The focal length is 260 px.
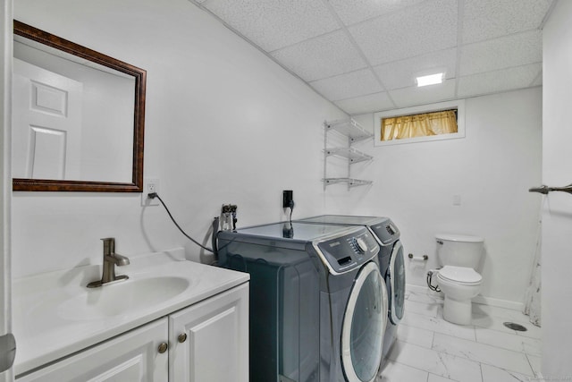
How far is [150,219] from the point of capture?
134 cm

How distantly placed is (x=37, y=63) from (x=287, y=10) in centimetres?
135

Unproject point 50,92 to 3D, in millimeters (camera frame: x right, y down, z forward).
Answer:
(-916, -382, 1009)

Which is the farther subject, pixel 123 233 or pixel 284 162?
pixel 284 162

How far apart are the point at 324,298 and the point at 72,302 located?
99 cm

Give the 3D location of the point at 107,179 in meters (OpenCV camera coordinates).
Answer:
(-0.80, -0.05, 1.17)

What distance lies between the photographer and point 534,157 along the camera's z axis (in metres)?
2.74

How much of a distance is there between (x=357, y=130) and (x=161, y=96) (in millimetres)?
2532

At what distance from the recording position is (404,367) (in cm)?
187

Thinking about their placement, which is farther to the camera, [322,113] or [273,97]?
[322,113]

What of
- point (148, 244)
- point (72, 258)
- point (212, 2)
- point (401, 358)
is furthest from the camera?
point (401, 358)

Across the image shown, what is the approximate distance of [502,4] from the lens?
1565 millimetres

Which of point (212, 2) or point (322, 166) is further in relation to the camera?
point (322, 166)

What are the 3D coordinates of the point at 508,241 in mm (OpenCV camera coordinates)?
(2426, 547, 2834)

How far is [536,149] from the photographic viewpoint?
273cm

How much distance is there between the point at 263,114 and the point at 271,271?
1.30m

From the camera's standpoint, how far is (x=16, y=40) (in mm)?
925

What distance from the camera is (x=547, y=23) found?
1.66m

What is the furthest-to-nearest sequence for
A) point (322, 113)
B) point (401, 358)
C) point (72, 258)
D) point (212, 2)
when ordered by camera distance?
point (322, 113)
point (401, 358)
point (212, 2)
point (72, 258)

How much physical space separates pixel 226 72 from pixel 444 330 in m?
2.86

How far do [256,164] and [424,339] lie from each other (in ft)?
6.79

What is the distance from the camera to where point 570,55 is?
127 cm

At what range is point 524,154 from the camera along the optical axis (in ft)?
9.14
